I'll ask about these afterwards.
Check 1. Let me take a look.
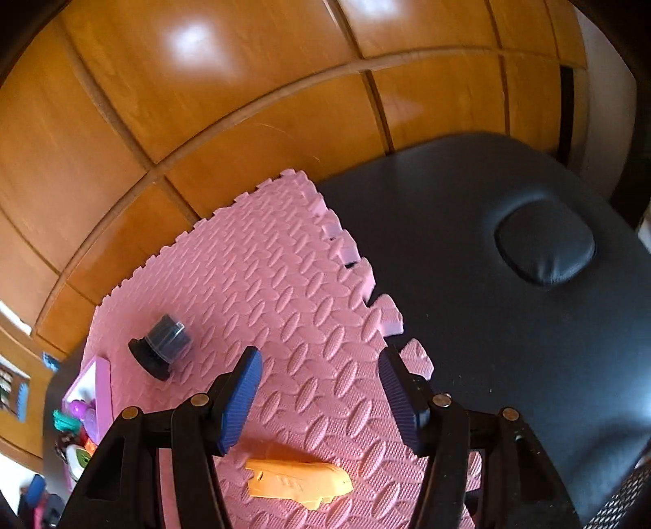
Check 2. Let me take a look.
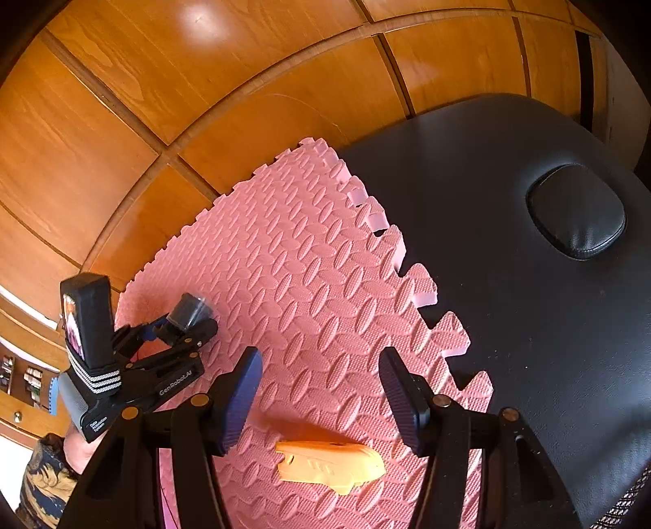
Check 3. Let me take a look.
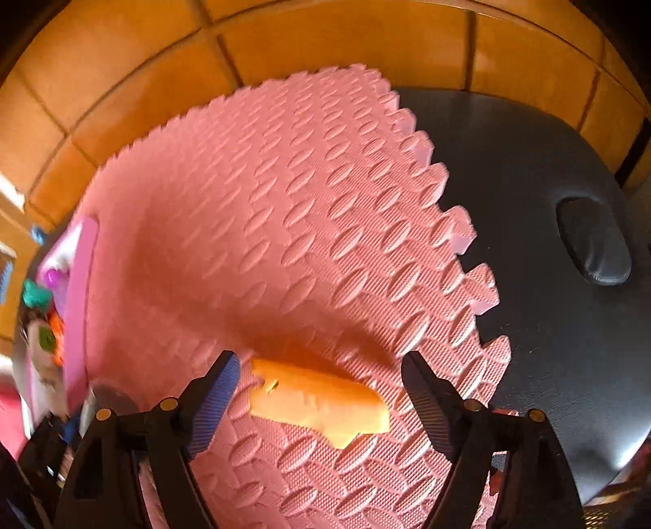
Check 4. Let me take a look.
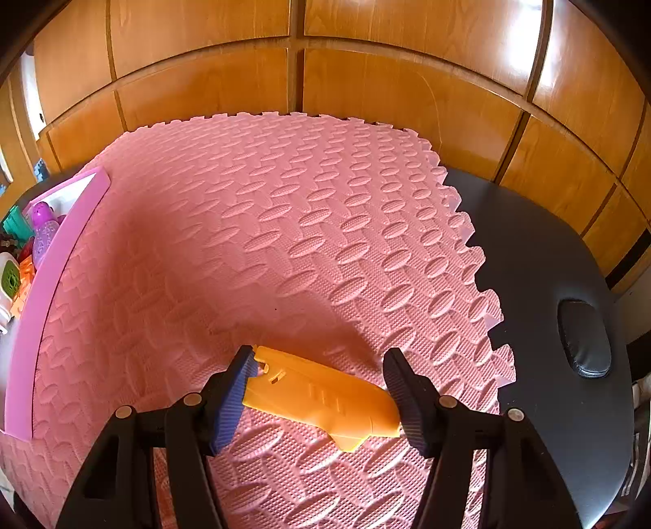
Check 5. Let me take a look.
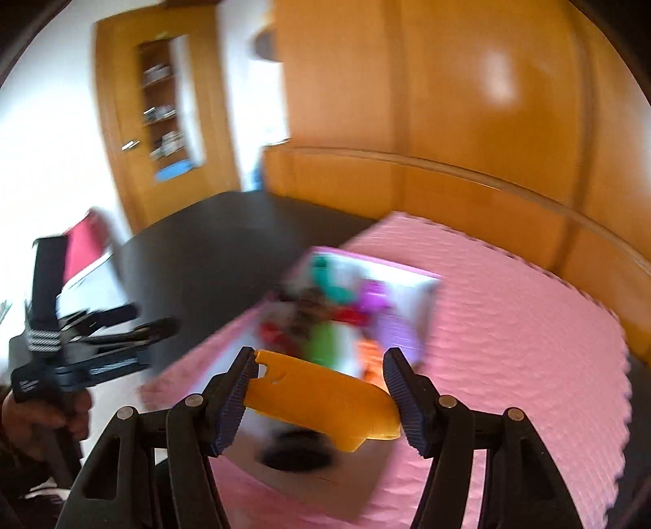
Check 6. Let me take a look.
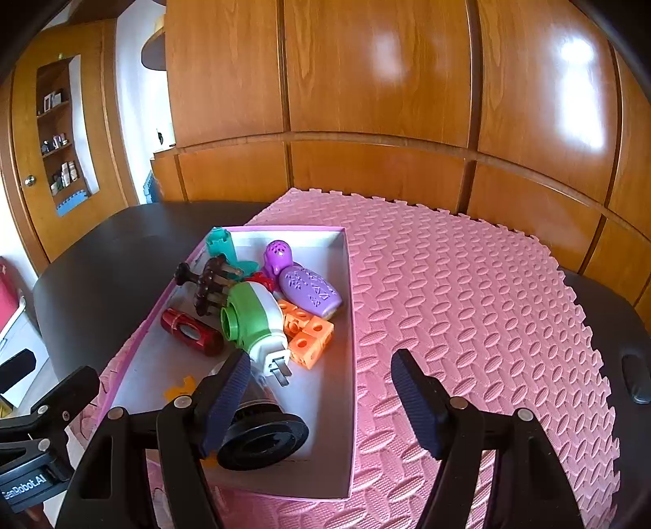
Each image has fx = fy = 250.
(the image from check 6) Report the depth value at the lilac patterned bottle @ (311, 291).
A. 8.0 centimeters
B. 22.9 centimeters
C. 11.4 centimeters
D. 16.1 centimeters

B

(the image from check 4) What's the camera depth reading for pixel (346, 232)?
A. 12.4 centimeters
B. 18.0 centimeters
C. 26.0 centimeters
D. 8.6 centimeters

B

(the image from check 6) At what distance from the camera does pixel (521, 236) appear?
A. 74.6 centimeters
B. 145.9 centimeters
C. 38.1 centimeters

C

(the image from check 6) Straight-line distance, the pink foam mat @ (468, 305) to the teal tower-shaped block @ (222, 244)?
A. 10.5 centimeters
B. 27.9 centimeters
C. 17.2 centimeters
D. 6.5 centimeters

B

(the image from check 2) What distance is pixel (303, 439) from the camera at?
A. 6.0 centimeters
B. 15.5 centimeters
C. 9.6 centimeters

B

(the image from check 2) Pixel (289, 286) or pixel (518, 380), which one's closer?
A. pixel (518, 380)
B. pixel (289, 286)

A

